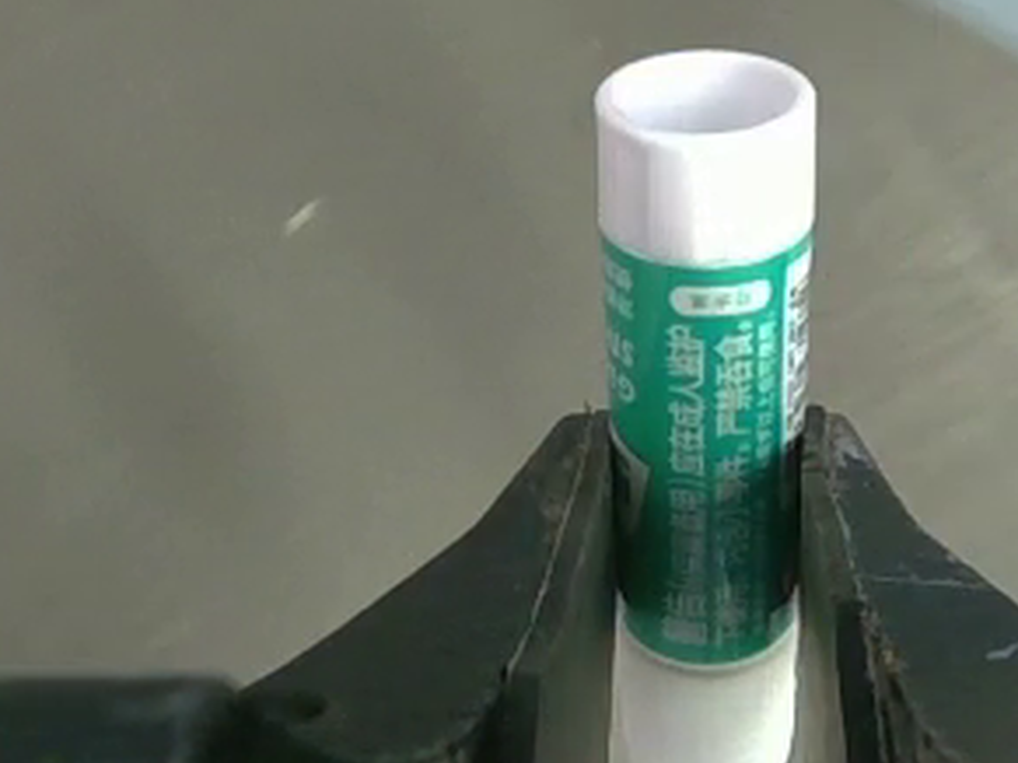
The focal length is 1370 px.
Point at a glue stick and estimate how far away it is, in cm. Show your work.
Position in the image: (701, 131)
Opposite edges: (613, 430), (799, 430)
Apparent span = 799 - 613 = 186 px
True span: about 1.7 cm
Depth = focal length * true span / apparent span = 1370 * 1.7 / 186 = 12.5 cm
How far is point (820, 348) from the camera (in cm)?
28.2
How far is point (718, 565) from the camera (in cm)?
13.0
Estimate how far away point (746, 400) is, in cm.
12.2
